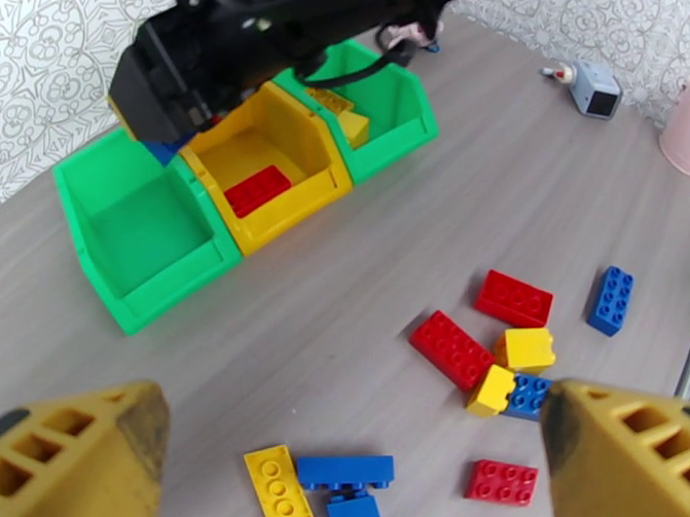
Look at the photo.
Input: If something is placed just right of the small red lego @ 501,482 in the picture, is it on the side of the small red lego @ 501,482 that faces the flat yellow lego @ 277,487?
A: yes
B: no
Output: B
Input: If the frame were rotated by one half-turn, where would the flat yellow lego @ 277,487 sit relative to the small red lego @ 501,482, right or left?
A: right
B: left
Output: A
